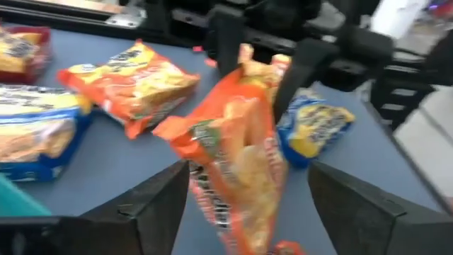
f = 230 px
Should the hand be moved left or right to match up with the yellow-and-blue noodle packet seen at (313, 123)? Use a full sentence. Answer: To line up with the yellow-and-blue noodle packet seen at (313, 123), the gripper must shift right.
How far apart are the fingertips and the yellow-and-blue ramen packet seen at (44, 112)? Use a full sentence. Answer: From the fingertips, the distance to the yellow-and-blue ramen packet seen at (44, 112) comes to 21.2 centimetres.
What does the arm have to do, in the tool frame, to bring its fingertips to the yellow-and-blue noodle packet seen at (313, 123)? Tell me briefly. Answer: It's 8.9 centimetres right, 2.9 centimetres down and 15.8 centimetres forward.
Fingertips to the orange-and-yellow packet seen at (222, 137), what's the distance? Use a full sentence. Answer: The Euclidean distance from the gripper fingertips to the orange-and-yellow packet seen at (222, 137) is 2.1 centimetres.
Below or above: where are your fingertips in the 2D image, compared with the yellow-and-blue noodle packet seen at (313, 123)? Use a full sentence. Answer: In the 2D image, the fingertips are below the yellow-and-blue noodle packet seen at (313, 123).
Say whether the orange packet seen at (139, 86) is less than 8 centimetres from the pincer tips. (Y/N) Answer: N.
